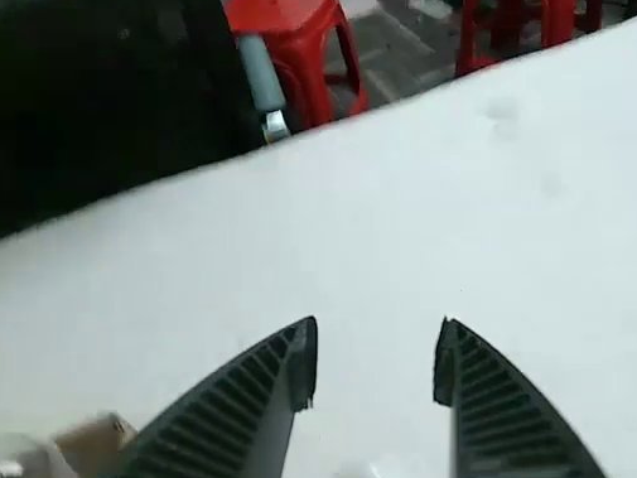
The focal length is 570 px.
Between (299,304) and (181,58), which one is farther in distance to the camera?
(181,58)

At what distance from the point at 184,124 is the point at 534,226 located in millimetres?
348

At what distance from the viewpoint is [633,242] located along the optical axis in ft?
1.112

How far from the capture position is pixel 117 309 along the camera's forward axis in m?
0.400

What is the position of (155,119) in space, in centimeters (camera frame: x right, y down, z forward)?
(-15.0, -11.1, 54.1)

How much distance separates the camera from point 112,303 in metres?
0.405

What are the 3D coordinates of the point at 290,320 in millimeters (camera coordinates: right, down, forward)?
(-17, 52, 359)

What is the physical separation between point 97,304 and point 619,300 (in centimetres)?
33.8

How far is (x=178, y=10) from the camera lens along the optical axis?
1.564 feet

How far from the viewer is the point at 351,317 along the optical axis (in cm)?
34.9

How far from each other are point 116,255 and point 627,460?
360mm

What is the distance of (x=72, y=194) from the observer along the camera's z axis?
0.564 meters

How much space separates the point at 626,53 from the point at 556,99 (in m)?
0.082

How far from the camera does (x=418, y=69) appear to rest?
6.402ft

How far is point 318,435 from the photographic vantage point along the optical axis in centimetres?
29.9

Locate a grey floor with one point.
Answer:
[409,43]

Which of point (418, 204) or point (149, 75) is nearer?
point (418, 204)

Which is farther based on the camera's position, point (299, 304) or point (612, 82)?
point (612, 82)
